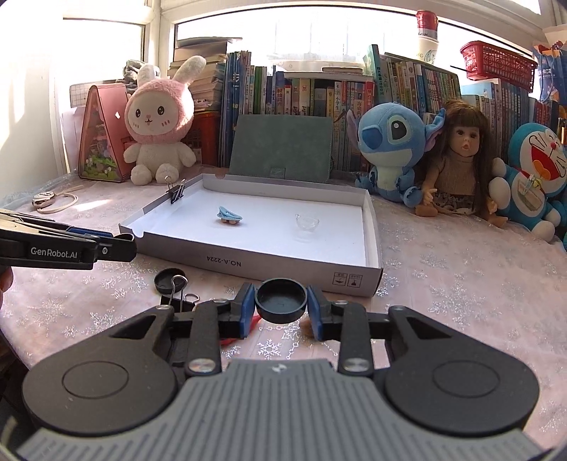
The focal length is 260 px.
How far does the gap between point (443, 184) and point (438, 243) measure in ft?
0.560

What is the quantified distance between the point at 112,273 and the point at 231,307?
227 millimetres

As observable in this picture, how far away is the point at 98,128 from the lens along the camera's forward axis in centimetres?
50.6

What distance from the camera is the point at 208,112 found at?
1.853 ft

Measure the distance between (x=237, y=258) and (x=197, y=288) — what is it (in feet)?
0.162

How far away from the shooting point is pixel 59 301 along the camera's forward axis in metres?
0.198

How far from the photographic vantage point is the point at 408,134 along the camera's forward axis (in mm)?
395

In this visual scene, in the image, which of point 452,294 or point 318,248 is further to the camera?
point 318,248

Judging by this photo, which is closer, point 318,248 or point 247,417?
point 247,417

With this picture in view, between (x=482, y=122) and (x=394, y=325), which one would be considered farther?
(x=482, y=122)

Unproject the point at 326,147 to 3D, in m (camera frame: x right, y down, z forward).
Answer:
(0.096, -0.162, 0.527)

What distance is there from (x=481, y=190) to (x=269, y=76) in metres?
0.523

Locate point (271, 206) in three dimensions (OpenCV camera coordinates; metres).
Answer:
(-0.013, -0.031, 0.422)

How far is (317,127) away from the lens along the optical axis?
1.747 ft

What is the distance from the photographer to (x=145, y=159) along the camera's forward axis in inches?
20.56

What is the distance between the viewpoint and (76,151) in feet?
1.846

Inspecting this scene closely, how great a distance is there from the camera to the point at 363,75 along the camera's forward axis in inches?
19.40

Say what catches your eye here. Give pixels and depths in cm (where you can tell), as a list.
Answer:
- black binder clip [177, 296]
- doll [457, 160]: 41.3 cm
